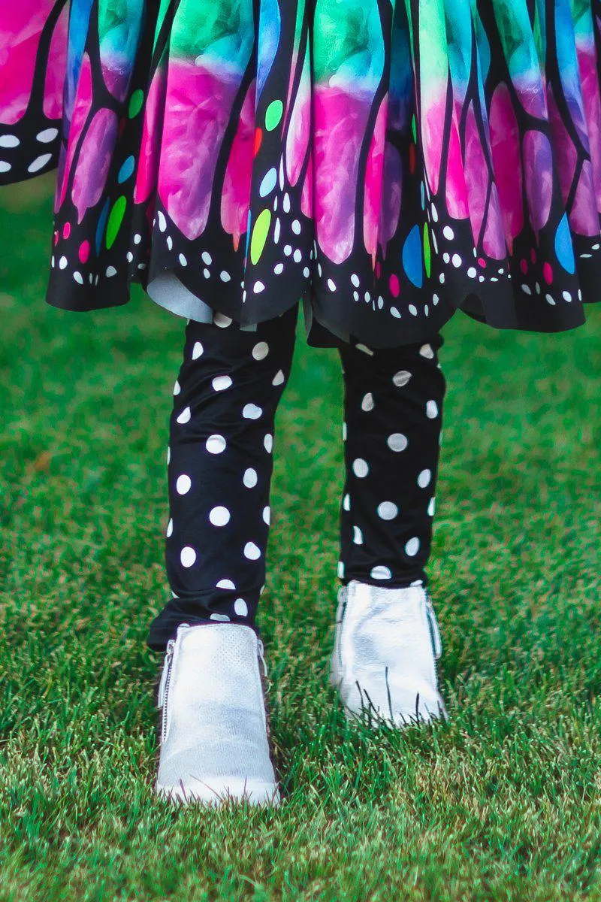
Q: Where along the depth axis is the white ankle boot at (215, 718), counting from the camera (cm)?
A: 114.0
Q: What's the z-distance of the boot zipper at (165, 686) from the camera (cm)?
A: 118.7
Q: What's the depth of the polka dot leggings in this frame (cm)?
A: 117.5
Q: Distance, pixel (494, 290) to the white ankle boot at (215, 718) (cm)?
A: 35.8
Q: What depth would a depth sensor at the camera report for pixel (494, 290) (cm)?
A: 114.1
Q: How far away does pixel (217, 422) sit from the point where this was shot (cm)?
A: 116.7
